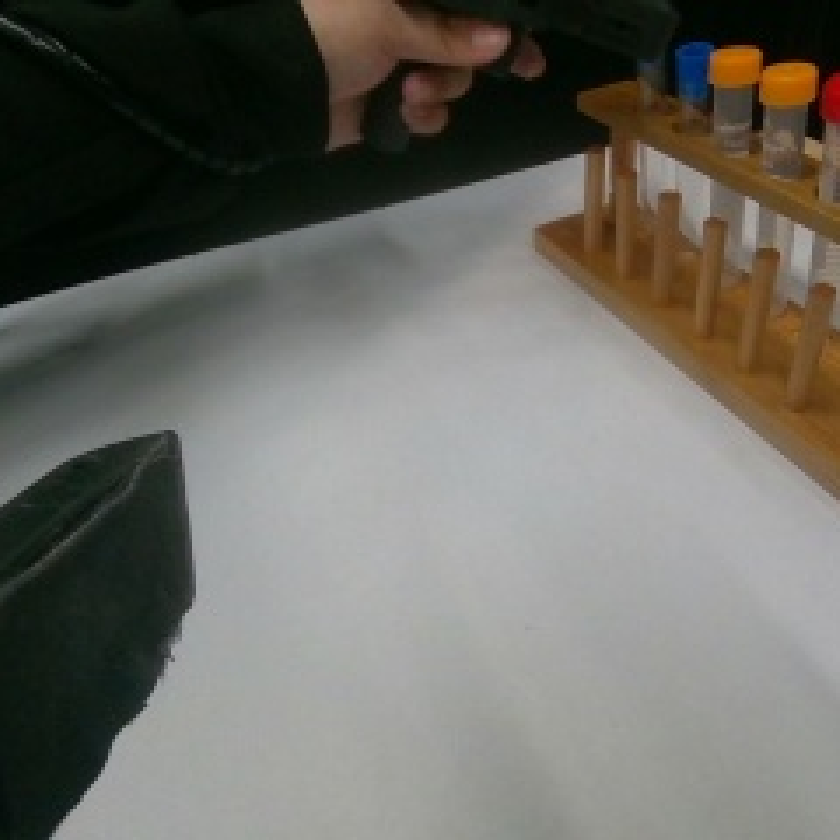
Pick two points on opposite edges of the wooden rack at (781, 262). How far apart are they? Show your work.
True size ≈ 9.8 cm
Edge pixels: (722, 401), (817, 180)
Size in pixels = sqrt((817 - 722)^2 + (401 - 180)^2) = 241 px
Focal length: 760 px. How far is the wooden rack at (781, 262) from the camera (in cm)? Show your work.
Depth = focal length * true size / size in pixels = 760 * 9.8 / 241 = 30.9 cm
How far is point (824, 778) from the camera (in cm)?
21.7
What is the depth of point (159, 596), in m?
0.081
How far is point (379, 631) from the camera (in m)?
0.264
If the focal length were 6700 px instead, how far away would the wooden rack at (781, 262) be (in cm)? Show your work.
Depth = focal length * true size / size in pixels = 6700 * 9.8 / 241 = 272.4 cm
